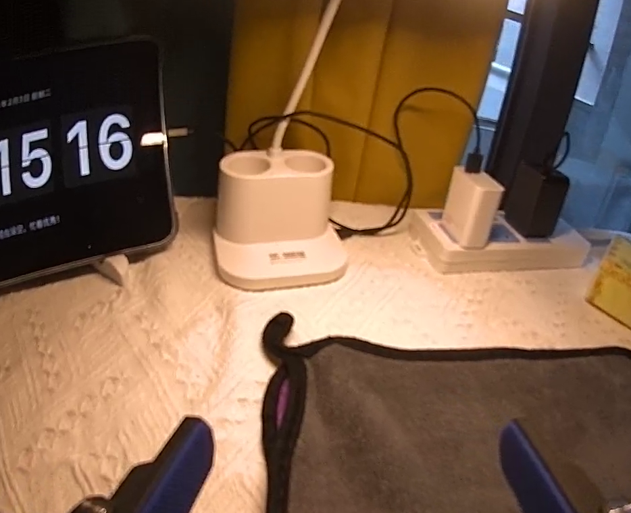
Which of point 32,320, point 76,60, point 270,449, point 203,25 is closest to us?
point 270,449

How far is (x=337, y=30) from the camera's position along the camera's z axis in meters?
0.306

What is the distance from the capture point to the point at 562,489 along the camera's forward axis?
6.6 centimetres

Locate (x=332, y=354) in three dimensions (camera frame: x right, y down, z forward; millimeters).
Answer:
(9, 56, 232)

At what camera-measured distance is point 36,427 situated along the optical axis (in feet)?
0.593

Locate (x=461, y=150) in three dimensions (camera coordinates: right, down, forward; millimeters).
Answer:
(137, -105, 372)

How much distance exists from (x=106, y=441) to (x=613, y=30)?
2.472m

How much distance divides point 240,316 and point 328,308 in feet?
0.205

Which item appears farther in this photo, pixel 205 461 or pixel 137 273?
pixel 137 273

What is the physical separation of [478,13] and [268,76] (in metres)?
0.185

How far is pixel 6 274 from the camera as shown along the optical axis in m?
0.258

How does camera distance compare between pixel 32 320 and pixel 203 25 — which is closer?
pixel 32 320

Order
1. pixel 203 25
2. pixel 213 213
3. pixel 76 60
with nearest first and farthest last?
pixel 76 60, pixel 203 25, pixel 213 213

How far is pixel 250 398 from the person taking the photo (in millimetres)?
220

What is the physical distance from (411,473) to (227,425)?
3.88 inches

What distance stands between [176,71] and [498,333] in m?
0.344

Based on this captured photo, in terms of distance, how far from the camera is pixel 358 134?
1.204ft

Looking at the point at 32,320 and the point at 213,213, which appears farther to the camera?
the point at 213,213

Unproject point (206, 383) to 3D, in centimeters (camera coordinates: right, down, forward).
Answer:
(-6.4, 7.1, 22.5)

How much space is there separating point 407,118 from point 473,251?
134 millimetres

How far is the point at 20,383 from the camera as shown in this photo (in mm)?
203

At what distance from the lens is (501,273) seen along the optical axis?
13.90 inches

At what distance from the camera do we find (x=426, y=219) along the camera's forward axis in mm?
372
